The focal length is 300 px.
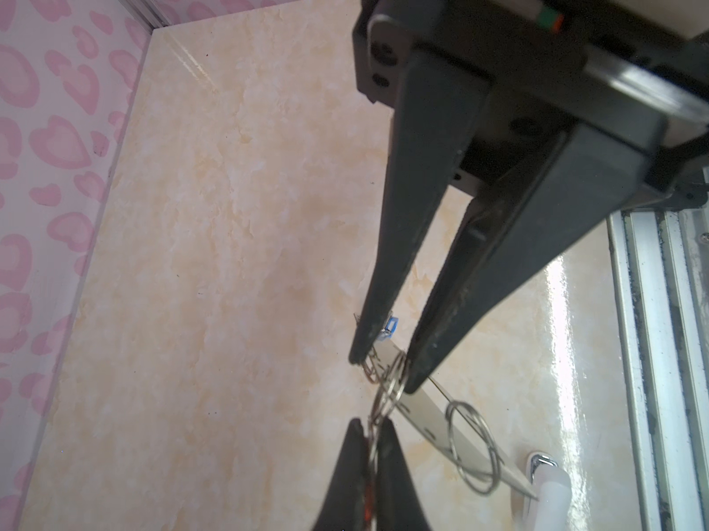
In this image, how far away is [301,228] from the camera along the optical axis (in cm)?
39.9

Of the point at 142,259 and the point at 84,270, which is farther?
the point at 84,270

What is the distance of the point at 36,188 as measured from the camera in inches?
17.77

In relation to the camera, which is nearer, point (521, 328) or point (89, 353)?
point (521, 328)

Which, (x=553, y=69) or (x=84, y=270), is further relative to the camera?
(x=84, y=270)

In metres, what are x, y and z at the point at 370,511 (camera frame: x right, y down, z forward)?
(0.004, 0.050, 0.065)

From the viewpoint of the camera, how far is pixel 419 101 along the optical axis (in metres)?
0.07

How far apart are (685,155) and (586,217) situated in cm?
3.5

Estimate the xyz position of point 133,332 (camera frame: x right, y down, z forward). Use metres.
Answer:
(-0.308, 0.088, 0.432)

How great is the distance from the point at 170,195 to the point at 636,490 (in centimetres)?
64.3

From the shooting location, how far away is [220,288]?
41.0 cm

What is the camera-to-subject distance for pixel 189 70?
0.53 m

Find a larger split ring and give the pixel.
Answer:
[472,452]

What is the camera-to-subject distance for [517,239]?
0.232 ft

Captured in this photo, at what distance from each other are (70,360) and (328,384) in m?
0.40

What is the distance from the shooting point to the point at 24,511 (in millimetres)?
413

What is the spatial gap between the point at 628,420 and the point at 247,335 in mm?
409

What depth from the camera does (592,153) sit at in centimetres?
6.2
